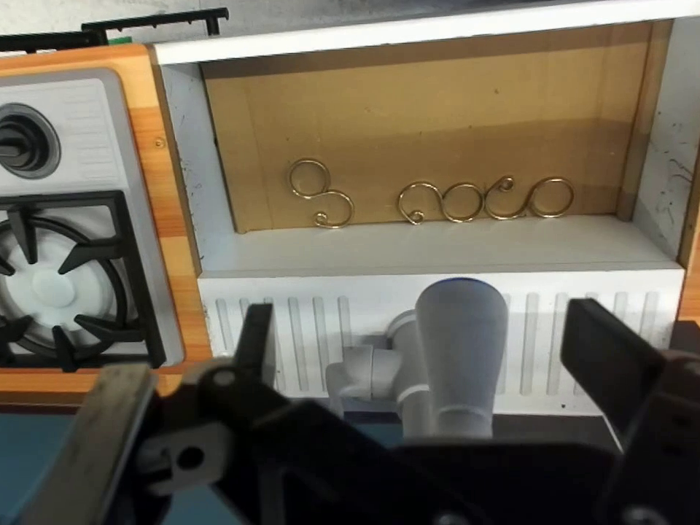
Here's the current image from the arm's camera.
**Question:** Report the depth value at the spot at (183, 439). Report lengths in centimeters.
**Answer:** I'd estimate 10.9 centimeters.

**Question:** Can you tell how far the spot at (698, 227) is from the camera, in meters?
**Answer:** That's 0.328 meters.

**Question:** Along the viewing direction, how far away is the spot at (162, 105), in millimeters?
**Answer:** Estimated at 348 millimeters.

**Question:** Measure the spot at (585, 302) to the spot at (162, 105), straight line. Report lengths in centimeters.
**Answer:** I'd say 29.5 centimeters.

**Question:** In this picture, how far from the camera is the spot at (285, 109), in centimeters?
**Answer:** It's roughly 41.4 centimeters from the lens.

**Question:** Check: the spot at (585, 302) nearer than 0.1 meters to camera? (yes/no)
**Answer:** No

